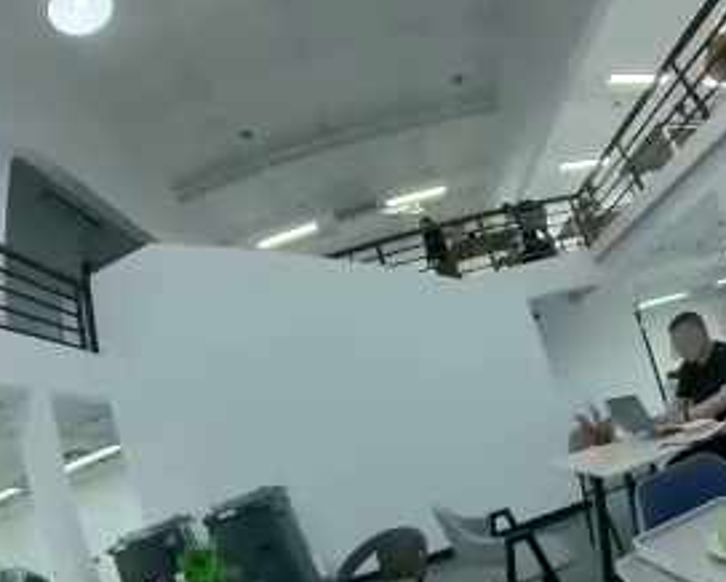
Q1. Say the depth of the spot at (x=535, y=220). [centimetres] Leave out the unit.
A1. 561.6

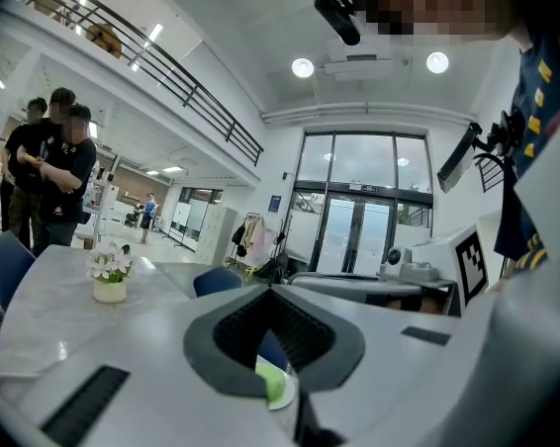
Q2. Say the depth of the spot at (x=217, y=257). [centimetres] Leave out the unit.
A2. 382.5

